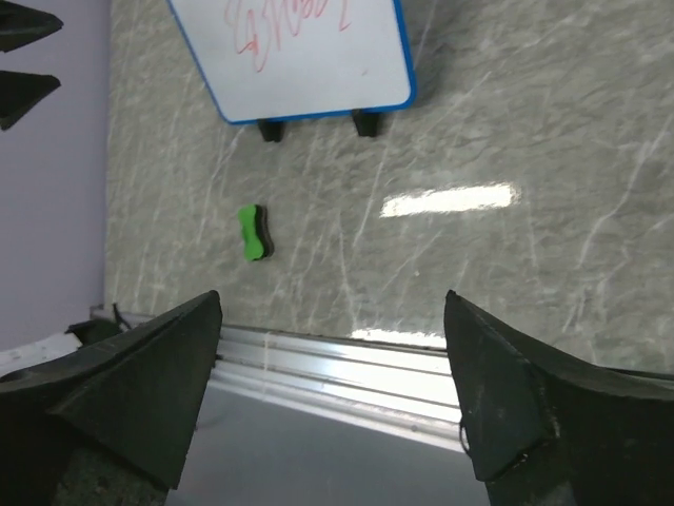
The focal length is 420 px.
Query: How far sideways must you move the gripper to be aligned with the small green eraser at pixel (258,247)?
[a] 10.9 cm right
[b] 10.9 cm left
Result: b
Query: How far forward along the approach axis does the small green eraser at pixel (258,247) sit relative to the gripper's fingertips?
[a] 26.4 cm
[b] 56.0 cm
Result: a
